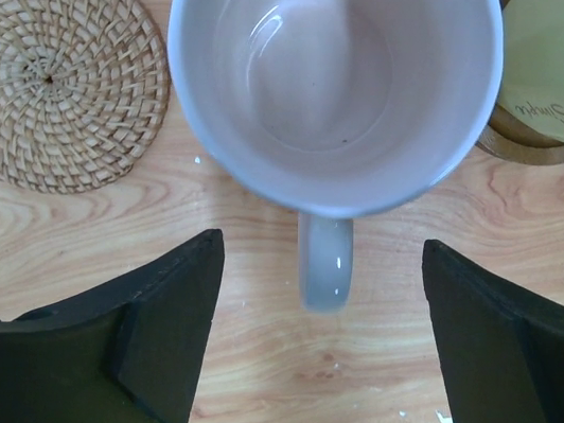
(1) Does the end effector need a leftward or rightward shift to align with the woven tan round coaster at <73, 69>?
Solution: left
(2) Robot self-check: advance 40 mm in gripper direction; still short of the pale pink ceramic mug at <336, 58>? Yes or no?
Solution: yes
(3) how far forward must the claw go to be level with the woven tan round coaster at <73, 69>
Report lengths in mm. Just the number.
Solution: 77
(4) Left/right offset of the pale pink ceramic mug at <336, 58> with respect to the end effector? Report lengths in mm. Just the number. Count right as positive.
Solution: 5
